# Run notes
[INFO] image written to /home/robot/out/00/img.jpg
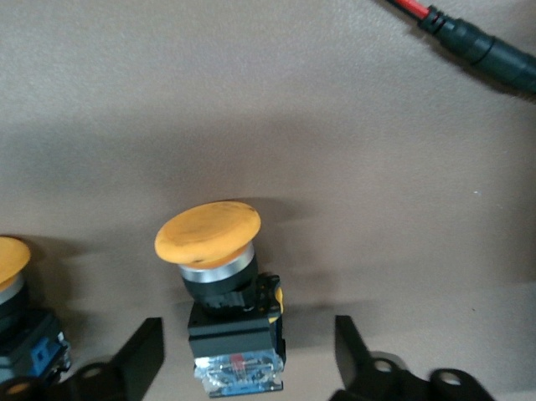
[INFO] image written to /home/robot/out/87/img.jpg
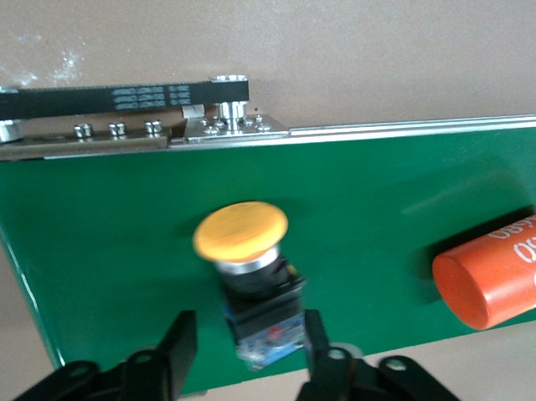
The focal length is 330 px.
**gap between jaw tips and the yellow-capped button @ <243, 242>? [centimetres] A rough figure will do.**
5 cm

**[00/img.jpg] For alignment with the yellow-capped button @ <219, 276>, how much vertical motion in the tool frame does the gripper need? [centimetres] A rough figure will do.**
up: 4 cm

